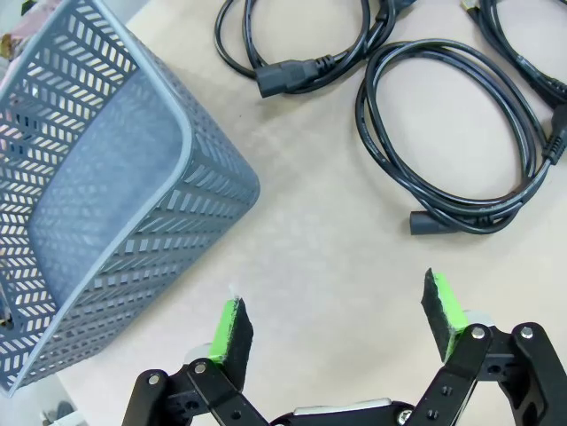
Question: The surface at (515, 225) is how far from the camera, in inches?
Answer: 8.0 inches

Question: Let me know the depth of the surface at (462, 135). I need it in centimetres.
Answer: 21.6 centimetres

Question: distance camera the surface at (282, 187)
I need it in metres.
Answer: 0.250 metres

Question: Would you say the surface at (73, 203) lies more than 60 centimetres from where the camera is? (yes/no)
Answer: no

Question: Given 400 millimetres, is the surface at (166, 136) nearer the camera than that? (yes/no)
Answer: yes

